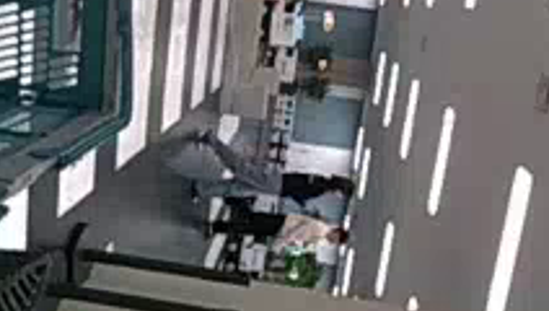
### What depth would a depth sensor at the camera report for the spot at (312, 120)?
Estimated at 41.9 feet.

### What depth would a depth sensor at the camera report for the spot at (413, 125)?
Estimated at 27.4 feet.

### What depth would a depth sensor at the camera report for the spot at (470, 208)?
Estimated at 17.8 feet.

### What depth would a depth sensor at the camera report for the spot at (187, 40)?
Estimated at 14.8 feet.

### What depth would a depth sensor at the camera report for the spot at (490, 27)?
Estimated at 17.8 feet.

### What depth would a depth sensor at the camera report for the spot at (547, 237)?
Estimated at 12.3 feet.

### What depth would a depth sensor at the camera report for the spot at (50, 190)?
8.0 feet from the camera.

